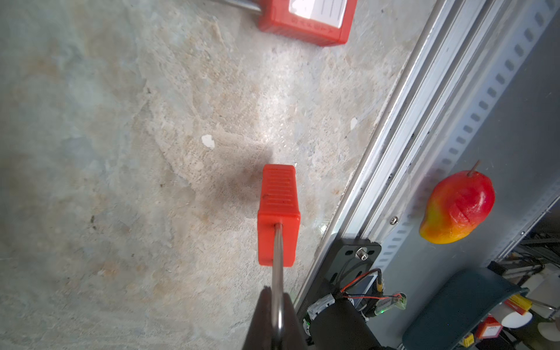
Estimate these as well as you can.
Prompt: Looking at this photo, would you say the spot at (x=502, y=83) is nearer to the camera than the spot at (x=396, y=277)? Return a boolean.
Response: True

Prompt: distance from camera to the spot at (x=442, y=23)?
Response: Roughly 14.1 cm

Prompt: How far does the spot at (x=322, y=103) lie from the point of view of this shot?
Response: Roughly 13.8 cm

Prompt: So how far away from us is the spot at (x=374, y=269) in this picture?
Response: Roughly 24.7 cm

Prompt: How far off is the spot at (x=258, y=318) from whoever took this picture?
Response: Roughly 7.2 cm

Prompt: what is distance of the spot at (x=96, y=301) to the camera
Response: Roughly 14.5 cm

